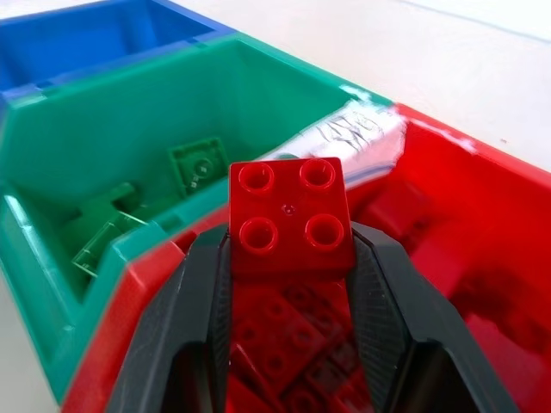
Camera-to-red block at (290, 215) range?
~9.0 centimetres
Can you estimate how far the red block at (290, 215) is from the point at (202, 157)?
~13.3 centimetres
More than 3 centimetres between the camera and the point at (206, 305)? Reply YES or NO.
YES
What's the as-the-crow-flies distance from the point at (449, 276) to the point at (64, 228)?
~19.5 centimetres
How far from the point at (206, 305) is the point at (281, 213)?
~3.5 centimetres
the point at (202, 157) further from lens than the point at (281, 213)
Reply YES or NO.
YES
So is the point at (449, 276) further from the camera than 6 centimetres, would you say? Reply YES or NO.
YES
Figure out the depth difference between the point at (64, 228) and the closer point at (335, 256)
~10.3 centimetres
